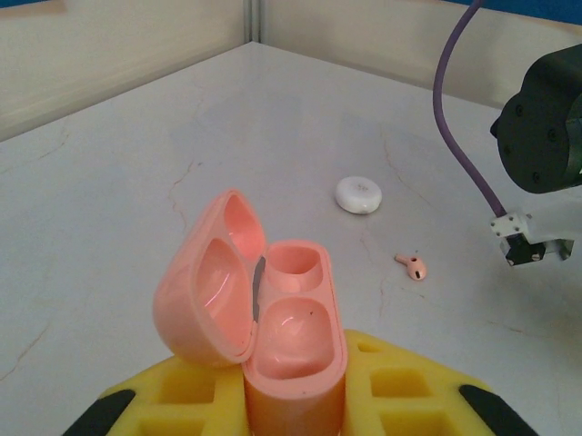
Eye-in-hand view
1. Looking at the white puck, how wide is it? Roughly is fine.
2 inches
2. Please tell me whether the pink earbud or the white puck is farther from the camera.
The white puck
